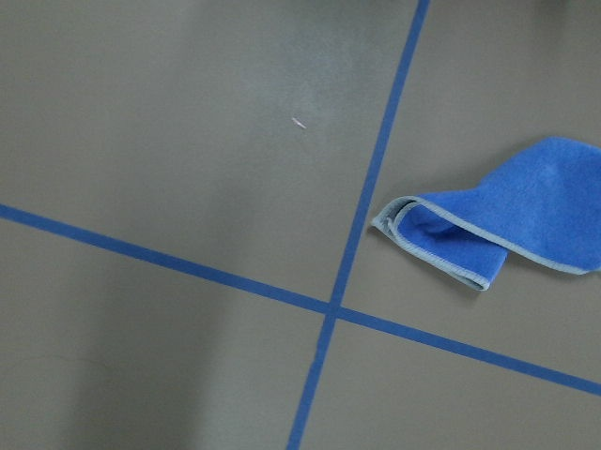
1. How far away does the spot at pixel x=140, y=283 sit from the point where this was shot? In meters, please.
Approx. 0.348 m.
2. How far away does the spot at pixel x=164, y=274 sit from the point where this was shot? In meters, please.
Approx. 0.352 m.
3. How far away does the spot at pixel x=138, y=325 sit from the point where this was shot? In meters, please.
Approx. 0.344 m.
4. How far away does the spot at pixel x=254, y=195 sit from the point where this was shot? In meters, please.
Approx. 0.369 m.
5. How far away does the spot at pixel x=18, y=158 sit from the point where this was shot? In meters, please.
Approx. 0.349 m.
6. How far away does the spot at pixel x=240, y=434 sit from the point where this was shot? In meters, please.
Approx. 0.344 m.
